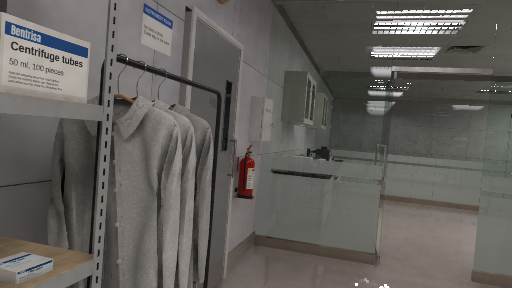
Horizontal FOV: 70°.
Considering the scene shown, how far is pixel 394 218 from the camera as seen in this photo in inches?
257.83

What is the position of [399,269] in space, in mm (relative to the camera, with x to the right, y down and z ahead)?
(1535, 1343, 3894)

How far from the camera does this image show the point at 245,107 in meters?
3.63

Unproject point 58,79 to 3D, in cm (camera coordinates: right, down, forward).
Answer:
(-47.1, -15.4, 86.8)

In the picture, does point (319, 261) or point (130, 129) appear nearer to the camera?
point (130, 129)

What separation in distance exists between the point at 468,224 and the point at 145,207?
692.4cm

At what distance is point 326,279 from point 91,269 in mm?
2859

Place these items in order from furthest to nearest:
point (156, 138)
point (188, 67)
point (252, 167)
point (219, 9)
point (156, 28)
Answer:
1. point (252, 167)
2. point (219, 9)
3. point (188, 67)
4. point (156, 28)
5. point (156, 138)

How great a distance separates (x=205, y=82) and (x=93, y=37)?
107.1 centimetres

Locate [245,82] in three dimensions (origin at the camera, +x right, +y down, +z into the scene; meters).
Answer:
(-0.103, -0.602, 3.560)

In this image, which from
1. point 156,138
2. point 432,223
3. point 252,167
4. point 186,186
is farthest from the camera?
point 432,223

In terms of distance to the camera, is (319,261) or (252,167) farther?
(319,261)

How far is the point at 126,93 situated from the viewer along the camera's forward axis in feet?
5.93

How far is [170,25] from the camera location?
2141mm

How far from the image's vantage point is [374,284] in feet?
11.24

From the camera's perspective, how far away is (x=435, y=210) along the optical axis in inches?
303.99

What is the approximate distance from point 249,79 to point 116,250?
2694 mm

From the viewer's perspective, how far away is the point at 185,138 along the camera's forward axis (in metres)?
1.23

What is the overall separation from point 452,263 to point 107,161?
441.6cm

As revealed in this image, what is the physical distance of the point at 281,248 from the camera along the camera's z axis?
13.948 feet

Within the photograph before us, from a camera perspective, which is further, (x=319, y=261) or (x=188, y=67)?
(x=319, y=261)

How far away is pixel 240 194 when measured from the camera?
345.5 centimetres

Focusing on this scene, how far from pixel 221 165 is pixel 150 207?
1875 millimetres
